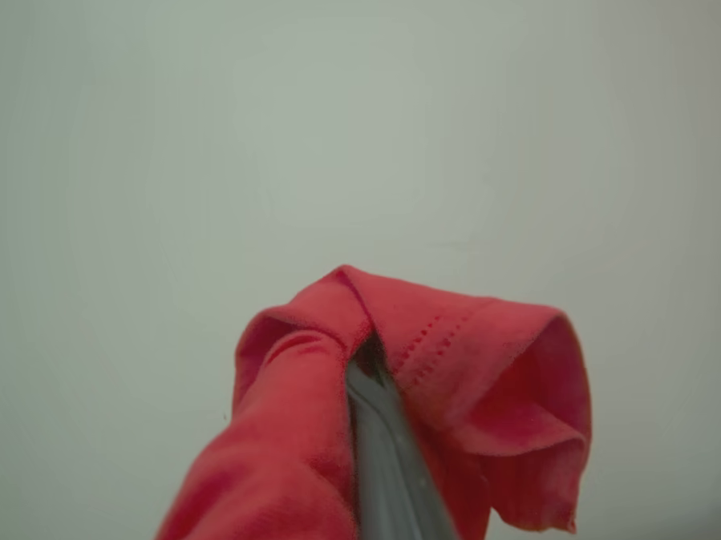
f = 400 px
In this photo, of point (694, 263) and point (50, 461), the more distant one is point (694, 263).
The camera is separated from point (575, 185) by 68.3 cm.
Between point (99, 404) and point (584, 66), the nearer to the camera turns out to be point (99, 404).
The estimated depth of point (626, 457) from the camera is 63.7 cm.
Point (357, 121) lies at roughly 66.3 cm from the camera.
